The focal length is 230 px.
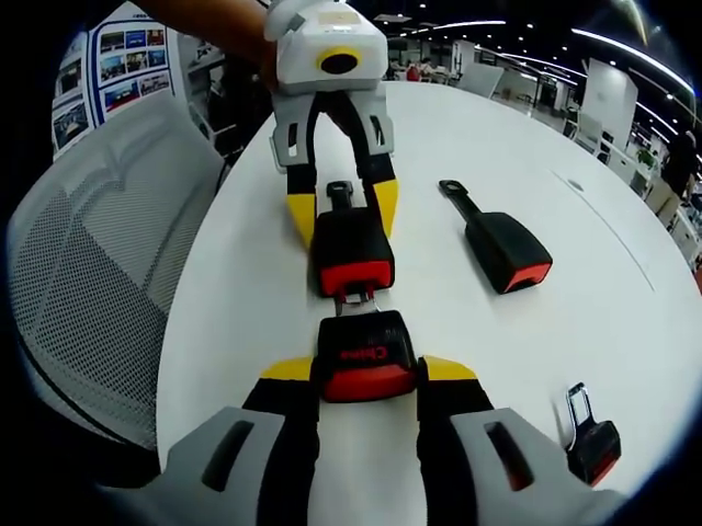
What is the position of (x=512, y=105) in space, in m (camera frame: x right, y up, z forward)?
(3.441, 3.406, 3.466)

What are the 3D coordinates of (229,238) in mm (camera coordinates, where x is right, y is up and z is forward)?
(-134, 21, 214)

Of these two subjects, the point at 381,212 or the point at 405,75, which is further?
the point at 405,75

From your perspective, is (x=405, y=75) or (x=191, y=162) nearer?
(x=191, y=162)

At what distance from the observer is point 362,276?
0.148m

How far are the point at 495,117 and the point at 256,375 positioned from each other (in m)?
0.926

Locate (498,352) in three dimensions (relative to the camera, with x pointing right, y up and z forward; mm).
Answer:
(94, -63, 126)

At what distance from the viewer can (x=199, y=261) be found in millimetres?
194

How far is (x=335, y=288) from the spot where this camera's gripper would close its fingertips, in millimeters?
53

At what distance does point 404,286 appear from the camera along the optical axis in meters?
0.168

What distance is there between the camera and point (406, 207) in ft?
0.766

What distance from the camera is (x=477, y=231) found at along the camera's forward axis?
175 mm

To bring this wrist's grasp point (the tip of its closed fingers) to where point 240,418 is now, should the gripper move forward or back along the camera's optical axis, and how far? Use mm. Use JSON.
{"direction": "back", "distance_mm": 72}

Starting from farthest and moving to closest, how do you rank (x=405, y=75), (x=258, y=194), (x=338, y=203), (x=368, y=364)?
(x=405, y=75)
(x=258, y=194)
(x=338, y=203)
(x=368, y=364)

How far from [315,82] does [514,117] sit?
1.003 metres

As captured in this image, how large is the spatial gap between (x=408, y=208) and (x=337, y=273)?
124 mm

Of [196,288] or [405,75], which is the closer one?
[196,288]

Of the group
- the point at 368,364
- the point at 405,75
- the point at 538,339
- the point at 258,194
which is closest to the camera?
the point at 368,364

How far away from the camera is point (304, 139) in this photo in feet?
0.507

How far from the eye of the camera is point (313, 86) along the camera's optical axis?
123 mm

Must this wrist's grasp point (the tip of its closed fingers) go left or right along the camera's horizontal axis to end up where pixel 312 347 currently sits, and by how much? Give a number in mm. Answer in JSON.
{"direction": "left", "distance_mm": 34}

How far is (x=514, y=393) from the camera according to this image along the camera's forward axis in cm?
10.4

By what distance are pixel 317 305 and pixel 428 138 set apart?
38.4 centimetres

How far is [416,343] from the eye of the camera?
0.452 feet

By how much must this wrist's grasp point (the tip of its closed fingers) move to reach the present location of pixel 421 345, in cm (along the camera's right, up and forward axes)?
(3.6, 0.6, 1.1)

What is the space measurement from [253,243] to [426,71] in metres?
5.788

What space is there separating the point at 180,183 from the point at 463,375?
1.212ft
